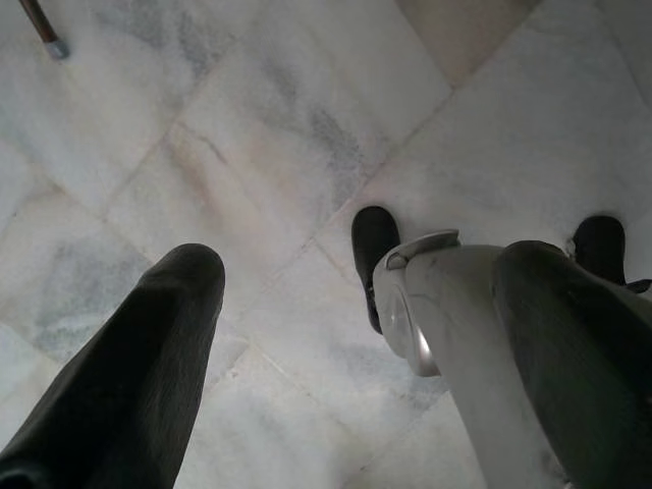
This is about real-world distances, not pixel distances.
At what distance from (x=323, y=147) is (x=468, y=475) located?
0.541 meters

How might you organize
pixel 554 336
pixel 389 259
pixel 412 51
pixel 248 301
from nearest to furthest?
pixel 554 336, pixel 389 259, pixel 412 51, pixel 248 301

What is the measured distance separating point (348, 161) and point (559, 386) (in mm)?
531

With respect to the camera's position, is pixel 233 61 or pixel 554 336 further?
pixel 233 61

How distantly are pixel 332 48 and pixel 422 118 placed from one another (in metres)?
0.157

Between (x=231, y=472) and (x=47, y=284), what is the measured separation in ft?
1.351

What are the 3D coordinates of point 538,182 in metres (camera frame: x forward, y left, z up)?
(0.577, -0.290, 0.082)

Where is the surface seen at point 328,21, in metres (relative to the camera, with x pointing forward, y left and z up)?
(0.568, 0.002, 0.302)

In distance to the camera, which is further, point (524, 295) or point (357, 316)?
point (357, 316)

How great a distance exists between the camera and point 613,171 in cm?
57.0

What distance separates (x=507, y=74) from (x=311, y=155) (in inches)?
11.39

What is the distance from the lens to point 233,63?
0.578m

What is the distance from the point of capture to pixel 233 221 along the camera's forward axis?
0.607 metres

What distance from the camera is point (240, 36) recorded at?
57.4 centimetres

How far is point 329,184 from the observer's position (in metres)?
0.592

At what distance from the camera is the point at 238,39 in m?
0.575

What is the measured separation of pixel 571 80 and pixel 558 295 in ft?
1.984

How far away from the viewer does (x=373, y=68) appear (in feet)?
1.872

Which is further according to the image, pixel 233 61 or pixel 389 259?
pixel 233 61

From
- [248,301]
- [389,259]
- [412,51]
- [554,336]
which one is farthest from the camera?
[248,301]

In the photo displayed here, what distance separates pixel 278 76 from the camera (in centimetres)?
57.7

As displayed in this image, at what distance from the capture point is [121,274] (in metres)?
0.627

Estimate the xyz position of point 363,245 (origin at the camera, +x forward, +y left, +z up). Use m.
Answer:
(0.571, -0.046, -0.004)
